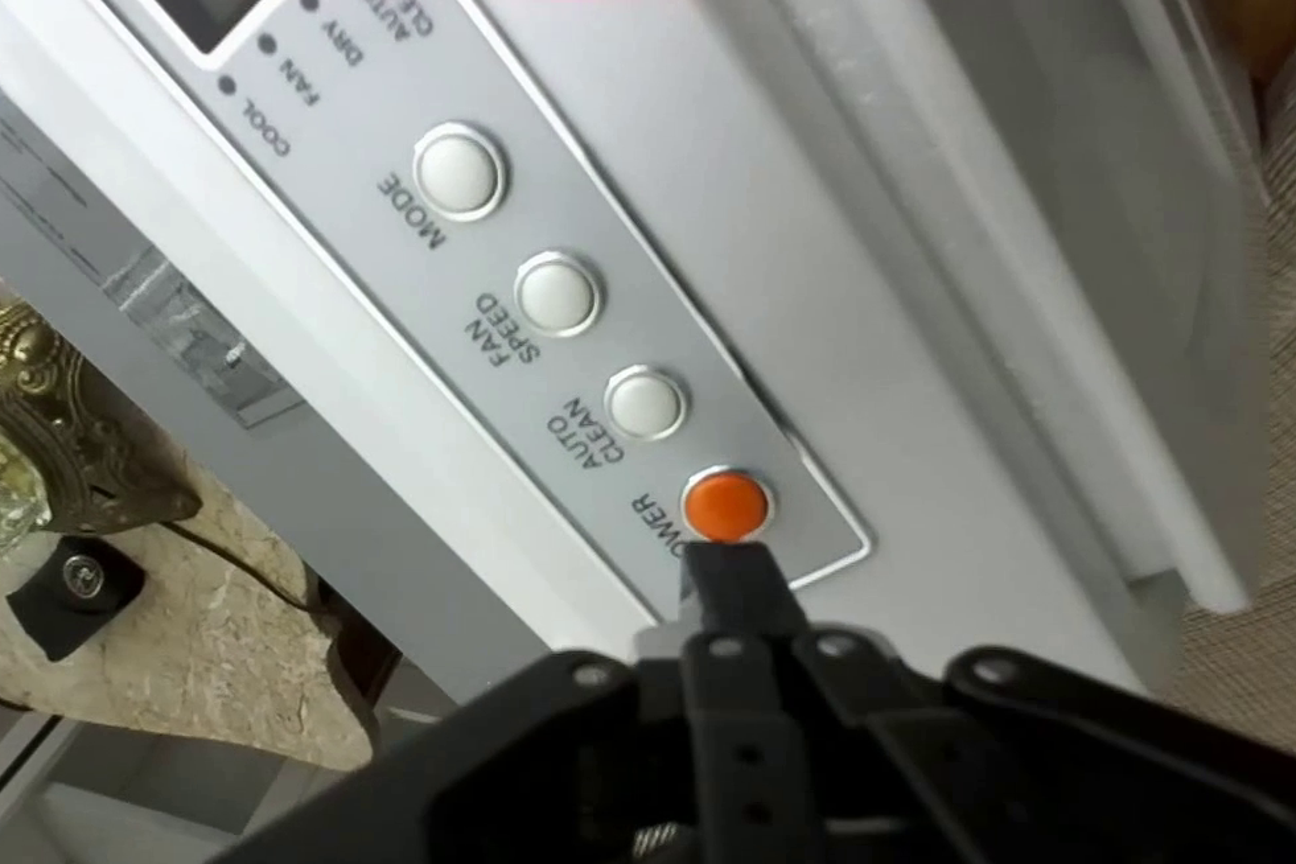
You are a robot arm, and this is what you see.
Query: i wonder if the Auto Clean button at <645, 402> is wider than 40 millimetres
Result: Nope.
Query: How far does the camera sit from the control strip, in mm? Roughly is fine. Don't use digits.
Result: One hundred sixty-two millimetres.
Query: How do the marble-topped side table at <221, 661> and the brass-footed lamp compare, which is closer to the camera?
Result: The brass-footed lamp.
Query: Depth to the red-orange power button at <727, 507>, please. Measure in mm. Roughly is fine. Don't use digits.
Result: One hundred eighty-one millimetres.
